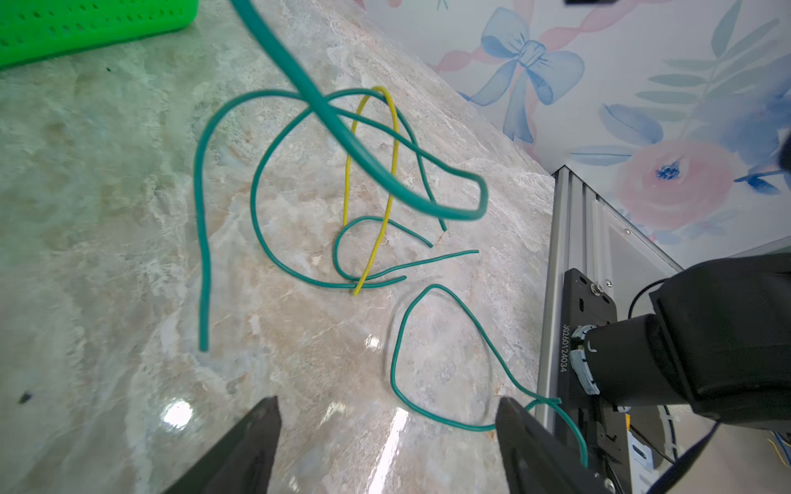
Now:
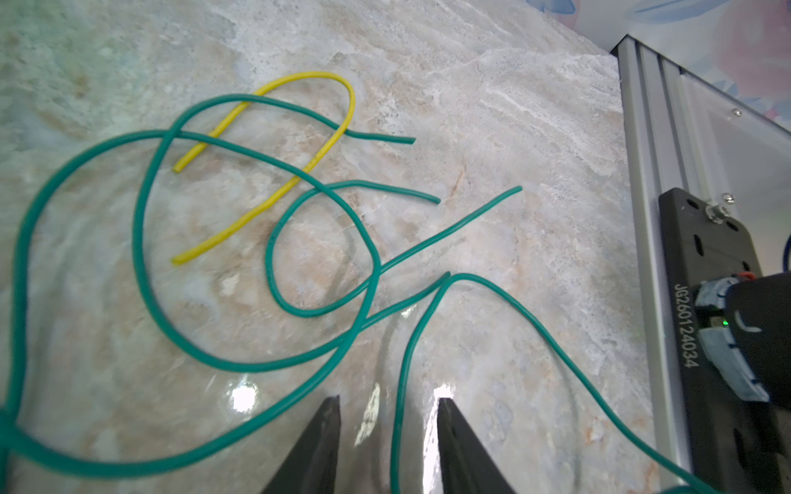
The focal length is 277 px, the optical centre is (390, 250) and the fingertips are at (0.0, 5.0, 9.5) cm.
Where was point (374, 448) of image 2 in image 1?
[382, 362]
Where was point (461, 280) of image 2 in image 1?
[438, 289]
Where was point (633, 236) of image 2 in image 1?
[544, 291]
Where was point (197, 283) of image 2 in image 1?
[300, 255]
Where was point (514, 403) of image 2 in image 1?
[457, 362]
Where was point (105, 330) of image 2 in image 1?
[256, 267]
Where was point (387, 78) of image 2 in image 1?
[409, 163]
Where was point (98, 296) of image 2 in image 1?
[253, 249]
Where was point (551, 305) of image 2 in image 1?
[486, 317]
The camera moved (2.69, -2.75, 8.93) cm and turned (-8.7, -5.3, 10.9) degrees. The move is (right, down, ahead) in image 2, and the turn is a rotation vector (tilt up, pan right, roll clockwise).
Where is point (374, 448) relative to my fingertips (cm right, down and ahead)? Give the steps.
Match in image 1: (382, 362)
Lens distortion: small
Corrected for the turn = (382, 362) rotated by (8.7, 5.3, -10.9) degrees = (424, 313)
Shift in y = 313 - 448 = -135 px
Pixels from centre = 313 - 250 = 63 px
Depth = (focal length × move down - pixels from centre × move ahead) / shift = (277 × (-2.75) - 63 × 8.93) / (-135) = (-761.75 - 562.59) / (-135) = -1324.34 / (-135) = 9.8 cm
Right of the camera ≈ -0.5 cm
Down from the camera ≈ 6.5 cm
Offset = (right, down, depth) - fingertips = (-0.5, 6.5, 9.8) - (0.0, 5.0, 9.5) = (-0.5, 1.5, 0.3) cm
Would the fingertips close on that exact spot? maybe
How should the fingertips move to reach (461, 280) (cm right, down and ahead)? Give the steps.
Match in image 1: (438, 289)
Lens distortion: small, but non-square pixels can throw off triangulation
Depth ≈ 13.3 cm
Right of the camera = (x - centre x) × depth / focal length = (461 - 390) × 13.3 / 277 = 3.4 cm
Down from the camera = (y - centre y) × depth / focal length = (280 - 250) × 13.3 / 277 = 1.4 cm
Offset = (right, down, depth) - fingertips = (3.4, 1.4, 13.3) - (0.0, 5.0, 9.5) = (3.4, -3.6, 3.8) cm
Would the fingertips close on that exact spot? no
